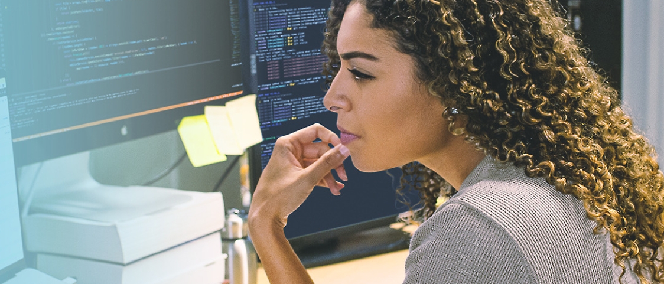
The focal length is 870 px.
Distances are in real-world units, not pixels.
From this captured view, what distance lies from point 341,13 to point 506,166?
27cm

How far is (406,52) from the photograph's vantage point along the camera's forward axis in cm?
93

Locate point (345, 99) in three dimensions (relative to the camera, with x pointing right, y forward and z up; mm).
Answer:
(14, 976, 47)

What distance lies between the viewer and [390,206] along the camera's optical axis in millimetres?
1713

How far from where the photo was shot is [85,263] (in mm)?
1151

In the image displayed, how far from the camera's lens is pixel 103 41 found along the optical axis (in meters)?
1.13

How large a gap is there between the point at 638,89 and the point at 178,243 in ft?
9.62

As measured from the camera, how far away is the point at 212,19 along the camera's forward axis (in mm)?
1358

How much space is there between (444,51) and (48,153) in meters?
0.54

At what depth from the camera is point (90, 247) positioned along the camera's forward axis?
1140mm

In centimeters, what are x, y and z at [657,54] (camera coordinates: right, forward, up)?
(132, 368, 35)

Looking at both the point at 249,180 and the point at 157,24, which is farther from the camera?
the point at 249,180

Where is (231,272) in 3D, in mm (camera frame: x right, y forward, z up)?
(-160, 1379, -209)

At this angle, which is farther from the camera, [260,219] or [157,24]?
[157,24]

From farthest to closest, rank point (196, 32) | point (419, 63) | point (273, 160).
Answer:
point (196, 32) → point (273, 160) → point (419, 63)

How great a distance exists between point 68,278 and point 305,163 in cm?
34

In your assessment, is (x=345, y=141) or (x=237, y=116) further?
(x=237, y=116)

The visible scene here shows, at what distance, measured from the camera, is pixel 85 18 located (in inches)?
39.6

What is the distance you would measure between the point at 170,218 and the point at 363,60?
0.43 m

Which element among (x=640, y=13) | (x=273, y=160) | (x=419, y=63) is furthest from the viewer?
(x=640, y=13)

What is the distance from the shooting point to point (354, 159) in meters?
1.02

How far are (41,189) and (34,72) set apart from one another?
242 mm

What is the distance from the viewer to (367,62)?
947 mm
